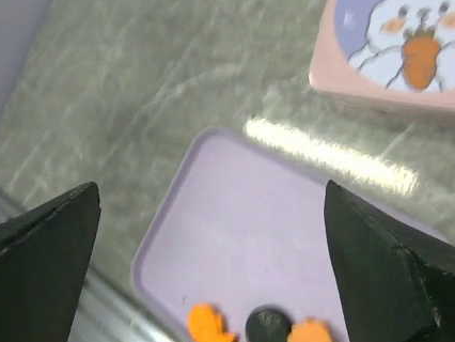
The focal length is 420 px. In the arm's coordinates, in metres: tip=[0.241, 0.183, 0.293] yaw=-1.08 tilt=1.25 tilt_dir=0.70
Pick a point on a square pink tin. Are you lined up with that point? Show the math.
Square pink tin: at (440, 20)
Where the gripper would land if lowered straight down: (388, 246)
Offset right in the image ≈ 0.075 m
Offset up in the image ≈ 0.174 m
Image right, in the arm's axes = (cos(yaw), sin(yaw)) = (cos(-1.08), sin(-1.08)) = (0.471, -0.882)
Image up, in the arm's axes = (-sin(yaw), cos(yaw)) = (0.882, 0.471)
Move = offset right * image right + offset up * image up = 0.075 * (0.471, -0.882) + 0.174 * (0.882, 0.471) = (0.189, 0.016) m
New position = tip + move = (0.241, 0.183) + (0.189, 0.016) = (0.430, 0.199) m
Distance to move = sqrt(0.189^2 + 0.016^2) = 0.190 m
Lined up (within 0.02 m)? 0.190 >= 0.02, so no
